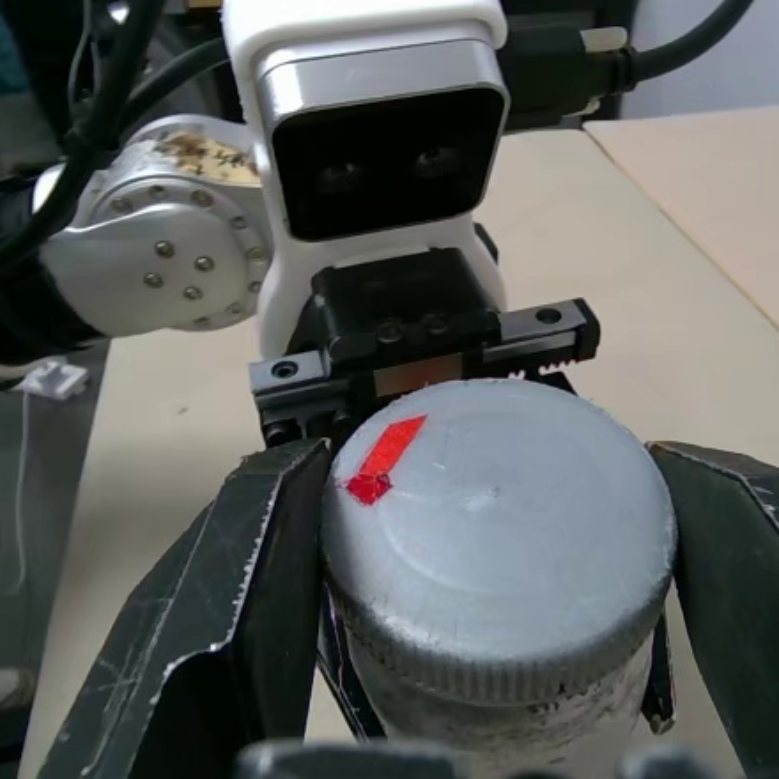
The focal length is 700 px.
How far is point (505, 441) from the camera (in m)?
0.097
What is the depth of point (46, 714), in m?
0.251
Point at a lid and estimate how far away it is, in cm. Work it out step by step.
Position in the image: (493, 532)
Endpoints: (323, 541), (675, 541)
Size in the image = 675 − 323 = 352 px
Actual size ≈ 4.4 cm
Depth = focal length × actual size ÷ size in the image = 700 × 4.4 ÷ 352 = 8.8 cm
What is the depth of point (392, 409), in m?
0.106
